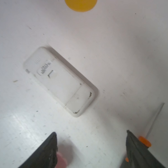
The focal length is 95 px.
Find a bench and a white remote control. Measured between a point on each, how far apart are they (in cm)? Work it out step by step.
Bench: pixel (147, 50), depth: about 19.8 cm
White remote control: pixel (60, 81), depth: about 16.4 cm
Difference in the image plane: about 18.2 cm
Depth difference = 19.8 - 16.4 = 3.4 cm
Straight-line distance = sqrt(difference in the image plane^2 + depth difference^2) = sqrt(18.2^2 + 3.4^2) = 18.5 cm
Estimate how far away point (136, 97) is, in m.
0.180
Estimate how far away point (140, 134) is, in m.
0.169
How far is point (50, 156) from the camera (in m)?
0.080
